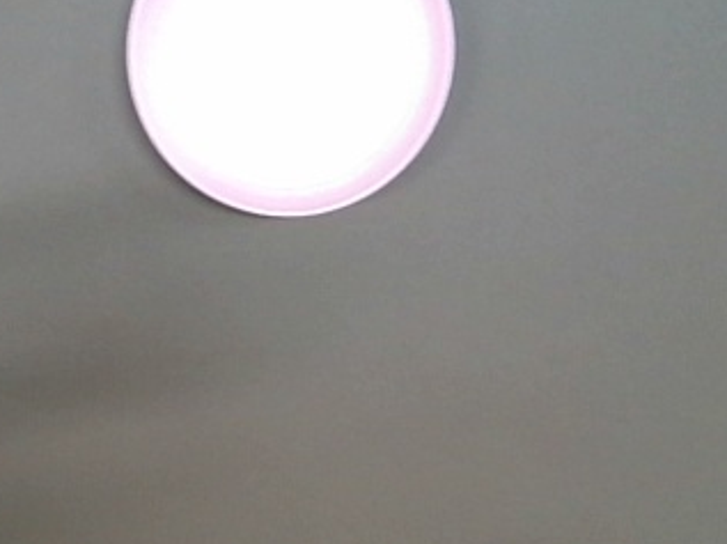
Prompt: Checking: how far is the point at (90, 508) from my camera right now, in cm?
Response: 60.6 centimetres

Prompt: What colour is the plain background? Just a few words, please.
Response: Dull grey

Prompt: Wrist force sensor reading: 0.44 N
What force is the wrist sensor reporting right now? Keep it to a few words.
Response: 0.44 N

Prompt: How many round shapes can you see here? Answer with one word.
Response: One

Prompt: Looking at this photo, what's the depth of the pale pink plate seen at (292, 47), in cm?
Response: 55.3 centimetres

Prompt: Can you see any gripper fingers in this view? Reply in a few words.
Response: No, none in view

